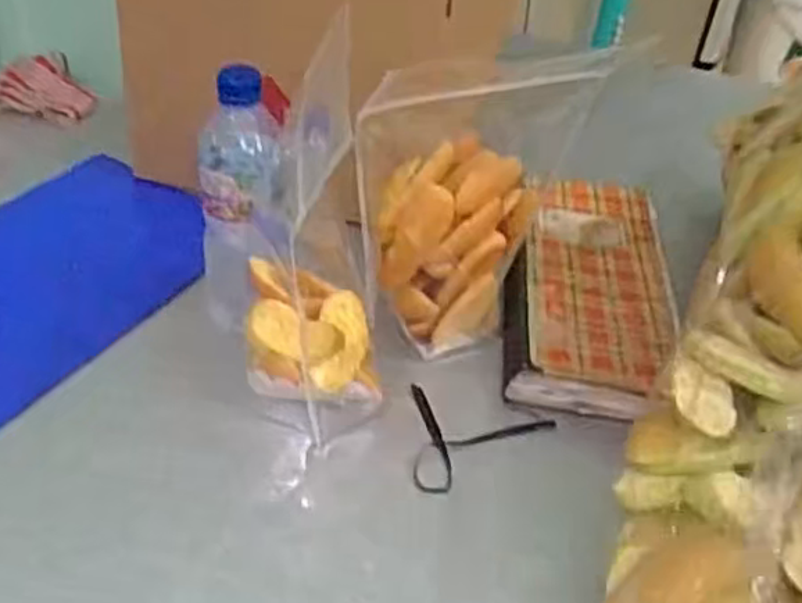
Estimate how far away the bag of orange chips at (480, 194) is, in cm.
66.2
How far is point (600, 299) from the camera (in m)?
0.739
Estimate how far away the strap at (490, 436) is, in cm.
63.2
